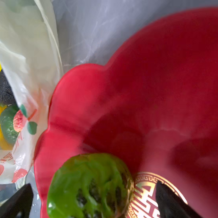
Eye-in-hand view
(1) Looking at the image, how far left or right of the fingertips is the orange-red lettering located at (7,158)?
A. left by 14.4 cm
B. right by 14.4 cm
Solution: A
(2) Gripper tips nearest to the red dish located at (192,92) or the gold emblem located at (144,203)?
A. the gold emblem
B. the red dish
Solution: A
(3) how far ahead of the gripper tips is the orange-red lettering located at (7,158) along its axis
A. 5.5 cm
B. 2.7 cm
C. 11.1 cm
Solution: C
